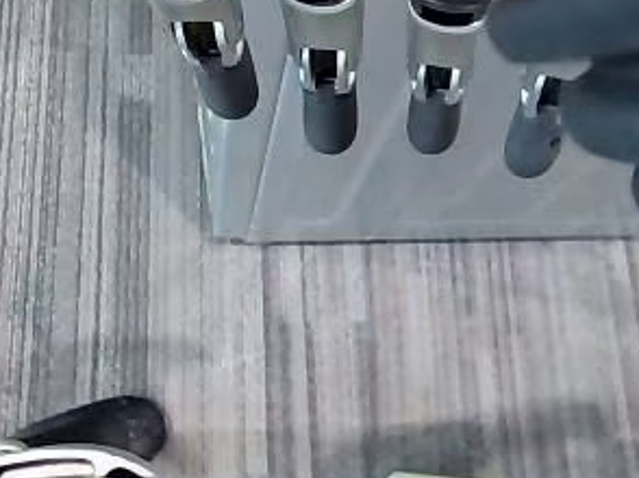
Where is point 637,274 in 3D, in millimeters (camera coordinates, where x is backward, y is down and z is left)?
(-665, 40, -347)

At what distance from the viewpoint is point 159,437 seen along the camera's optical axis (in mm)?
578

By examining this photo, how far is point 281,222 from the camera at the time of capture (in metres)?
0.599

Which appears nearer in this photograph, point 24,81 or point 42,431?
point 42,431

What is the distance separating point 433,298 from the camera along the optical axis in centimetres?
64.3

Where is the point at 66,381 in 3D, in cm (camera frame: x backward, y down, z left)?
(-60.3, 11.6, 20.0)

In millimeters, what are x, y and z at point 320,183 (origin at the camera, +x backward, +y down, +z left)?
(-522, -43, -3)

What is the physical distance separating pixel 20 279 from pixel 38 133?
0.433ft

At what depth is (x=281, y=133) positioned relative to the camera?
0.425 m

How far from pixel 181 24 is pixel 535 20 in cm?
9.9

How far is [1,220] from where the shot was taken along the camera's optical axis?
636 millimetres

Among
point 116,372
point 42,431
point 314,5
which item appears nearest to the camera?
point 314,5

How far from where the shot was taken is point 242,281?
2.078 feet

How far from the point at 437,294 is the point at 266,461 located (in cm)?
21.6

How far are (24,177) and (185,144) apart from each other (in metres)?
0.133

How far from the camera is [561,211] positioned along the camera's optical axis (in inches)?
23.99

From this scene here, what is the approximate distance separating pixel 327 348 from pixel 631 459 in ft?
1.060

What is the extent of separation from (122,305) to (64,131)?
6.65 inches

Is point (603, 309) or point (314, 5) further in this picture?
point (603, 309)

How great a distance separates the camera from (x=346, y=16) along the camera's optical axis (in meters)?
0.146

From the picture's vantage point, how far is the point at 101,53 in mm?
682

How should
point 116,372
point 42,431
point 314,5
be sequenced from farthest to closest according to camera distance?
point 116,372 → point 42,431 → point 314,5
